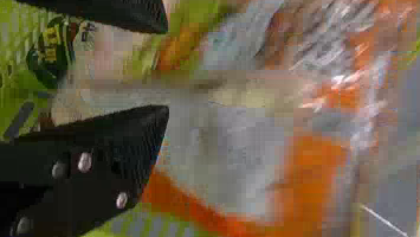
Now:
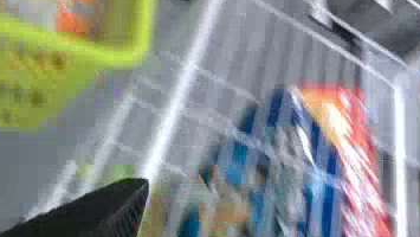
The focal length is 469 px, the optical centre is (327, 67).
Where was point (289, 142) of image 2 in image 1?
out of view
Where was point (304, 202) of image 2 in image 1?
out of view
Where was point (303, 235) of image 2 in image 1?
out of view
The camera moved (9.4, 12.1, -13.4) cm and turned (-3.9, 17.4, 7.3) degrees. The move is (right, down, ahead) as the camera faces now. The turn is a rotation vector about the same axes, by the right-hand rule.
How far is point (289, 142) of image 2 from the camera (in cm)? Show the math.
Same point in image 1: out of view, so can't triangulate
Depth by eye ≈ 48.7 cm
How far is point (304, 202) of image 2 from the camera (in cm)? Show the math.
Same point in image 1: out of view, so can't triangulate
Depth by eye ≈ 45.5 cm
